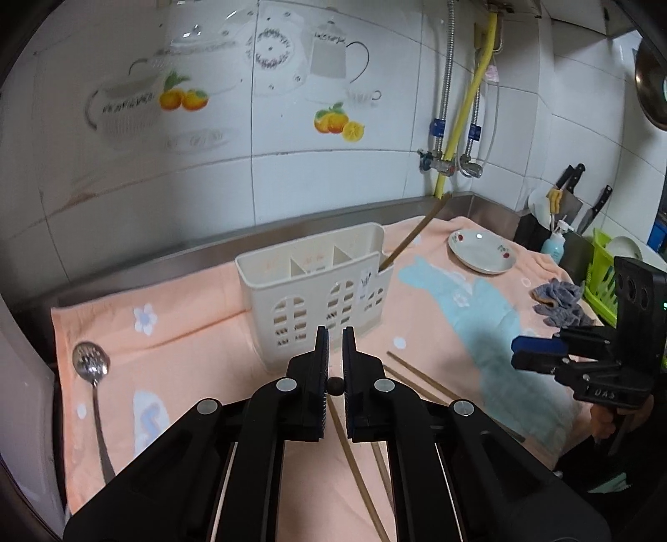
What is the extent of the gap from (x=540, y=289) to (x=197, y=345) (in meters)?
0.668

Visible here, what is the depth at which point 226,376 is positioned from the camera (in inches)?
11.27

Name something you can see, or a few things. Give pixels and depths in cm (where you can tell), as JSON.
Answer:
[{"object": "slotted metal spoon", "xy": [93, 375]}, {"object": "cream utensil caddy", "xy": [317, 288], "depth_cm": 25.6}, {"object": "grey rag", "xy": [559, 300]}, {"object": "green rack", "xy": [600, 271]}]

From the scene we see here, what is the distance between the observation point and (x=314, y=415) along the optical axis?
0.231 feet

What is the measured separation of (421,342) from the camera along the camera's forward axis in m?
0.358

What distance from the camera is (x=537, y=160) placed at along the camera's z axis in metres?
0.538

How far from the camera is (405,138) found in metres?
0.461

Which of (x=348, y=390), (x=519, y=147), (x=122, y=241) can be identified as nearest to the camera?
(x=348, y=390)

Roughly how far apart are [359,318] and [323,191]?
223mm

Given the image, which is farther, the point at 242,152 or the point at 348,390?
the point at 242,152

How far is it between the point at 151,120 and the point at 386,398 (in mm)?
361

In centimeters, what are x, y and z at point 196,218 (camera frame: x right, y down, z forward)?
(-20.0, -7.4, 32.2)

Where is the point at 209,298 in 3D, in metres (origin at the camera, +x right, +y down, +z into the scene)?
(-0.185, 0.042, 0.342)

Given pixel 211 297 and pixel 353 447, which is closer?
pixel 353 447

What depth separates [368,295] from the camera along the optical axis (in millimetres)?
320

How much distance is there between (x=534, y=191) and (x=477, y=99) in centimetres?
35.8

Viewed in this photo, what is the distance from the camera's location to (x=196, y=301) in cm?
33.2

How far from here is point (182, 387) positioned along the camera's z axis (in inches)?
10.23
